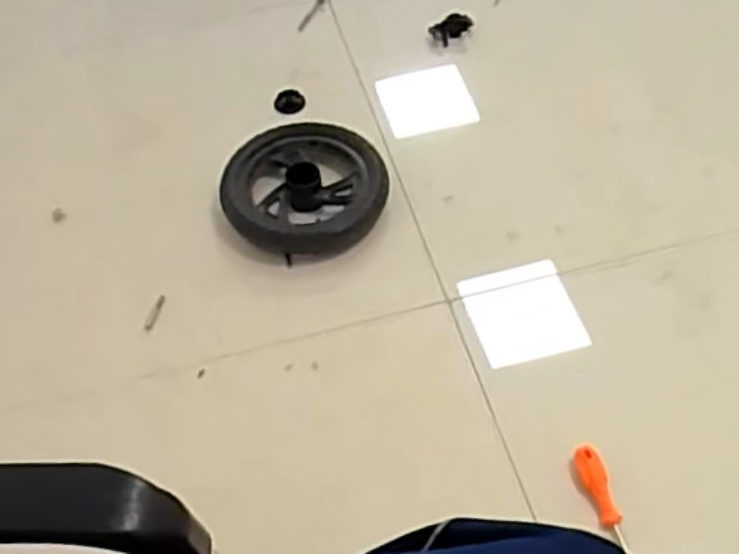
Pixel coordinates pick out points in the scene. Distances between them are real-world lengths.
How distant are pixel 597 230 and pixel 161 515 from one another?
106.2 cm

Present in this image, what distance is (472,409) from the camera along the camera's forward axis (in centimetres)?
110.0

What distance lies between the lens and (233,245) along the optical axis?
4.450 feet

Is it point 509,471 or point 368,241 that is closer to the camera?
point 509,471

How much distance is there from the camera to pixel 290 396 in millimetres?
1172

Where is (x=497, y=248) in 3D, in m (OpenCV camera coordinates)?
(0.200, -0.041, 1.321)

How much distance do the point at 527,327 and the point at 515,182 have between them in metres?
0.259

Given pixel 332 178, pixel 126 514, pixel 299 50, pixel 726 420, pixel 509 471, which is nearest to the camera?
pixel 126 514

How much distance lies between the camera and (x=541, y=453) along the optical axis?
1.290 meters

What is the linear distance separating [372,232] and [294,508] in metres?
0.467

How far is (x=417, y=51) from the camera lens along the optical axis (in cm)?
164.9

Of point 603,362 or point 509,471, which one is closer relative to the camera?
point 509,471

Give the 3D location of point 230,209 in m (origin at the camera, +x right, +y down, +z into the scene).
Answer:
(-0.220, -0.103, 1.361)

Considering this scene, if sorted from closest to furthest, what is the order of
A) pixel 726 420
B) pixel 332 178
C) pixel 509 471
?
pixel 509 471 < pixel 726 420 < pixel 332 178

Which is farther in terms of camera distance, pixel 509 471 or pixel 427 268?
pixel 427 268

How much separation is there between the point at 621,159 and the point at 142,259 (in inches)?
31.99

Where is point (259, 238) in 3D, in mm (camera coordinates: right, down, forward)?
(-174, -58, 1353)

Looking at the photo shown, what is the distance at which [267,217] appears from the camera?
135.6 cm

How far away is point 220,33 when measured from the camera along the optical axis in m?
1.878

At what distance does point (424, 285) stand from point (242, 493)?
0.425 metres

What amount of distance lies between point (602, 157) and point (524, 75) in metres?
0.304

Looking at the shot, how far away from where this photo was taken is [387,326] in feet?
4.034

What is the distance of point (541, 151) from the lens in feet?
4.874
